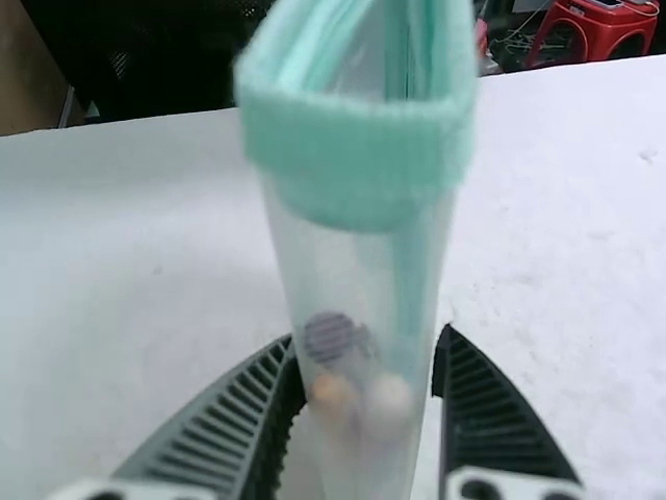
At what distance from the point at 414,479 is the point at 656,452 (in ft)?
0.43

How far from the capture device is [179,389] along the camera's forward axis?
10.96 inches

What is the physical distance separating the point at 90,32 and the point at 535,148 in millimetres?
527

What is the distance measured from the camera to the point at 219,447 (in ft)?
0.28

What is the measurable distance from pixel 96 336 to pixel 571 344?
302 millimetres

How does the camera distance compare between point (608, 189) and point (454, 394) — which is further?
point (608, 189)

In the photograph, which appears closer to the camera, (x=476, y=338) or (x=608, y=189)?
(x=476, y=338)

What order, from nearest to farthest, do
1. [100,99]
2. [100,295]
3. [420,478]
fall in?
[420,478], [100,295], [100,99]

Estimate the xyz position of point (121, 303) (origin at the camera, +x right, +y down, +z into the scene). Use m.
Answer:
(-0.146, 0.036, 0.323)

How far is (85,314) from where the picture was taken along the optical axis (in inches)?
12.51

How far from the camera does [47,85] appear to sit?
4.700 feet

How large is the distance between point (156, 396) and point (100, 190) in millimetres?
210

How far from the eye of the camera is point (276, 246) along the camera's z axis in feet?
1.17

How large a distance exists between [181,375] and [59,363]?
79 millimetres

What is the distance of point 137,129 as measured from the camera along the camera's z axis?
0.46 meters

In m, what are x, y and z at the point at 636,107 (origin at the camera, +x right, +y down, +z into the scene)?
(0.313, -0.148, 0.487)

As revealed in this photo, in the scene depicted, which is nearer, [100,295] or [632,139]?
[100,295]

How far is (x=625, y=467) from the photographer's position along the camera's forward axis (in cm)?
24.4

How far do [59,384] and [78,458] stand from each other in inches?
2.00

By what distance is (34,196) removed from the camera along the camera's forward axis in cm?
39.9

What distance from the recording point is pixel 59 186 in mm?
407

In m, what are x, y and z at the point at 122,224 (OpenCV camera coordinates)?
(-0.169, -0.021, 0.376)

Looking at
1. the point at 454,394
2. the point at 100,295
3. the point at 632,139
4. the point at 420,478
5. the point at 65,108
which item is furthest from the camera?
the point at 65,108
